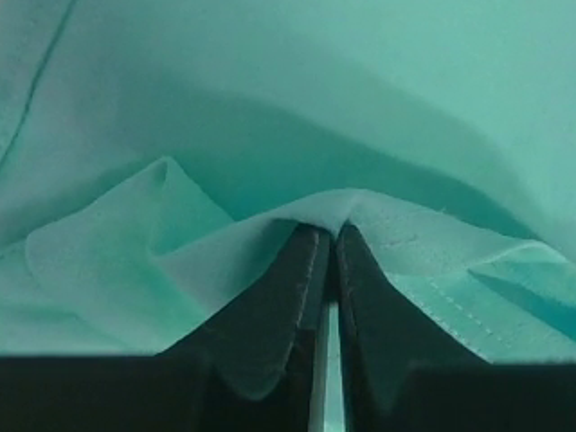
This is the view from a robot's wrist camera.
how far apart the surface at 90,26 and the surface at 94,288 About 6.7 cm.
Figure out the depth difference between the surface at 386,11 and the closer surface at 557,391 About 14.6 cm.
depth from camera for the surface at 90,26 About 17.1 cm.
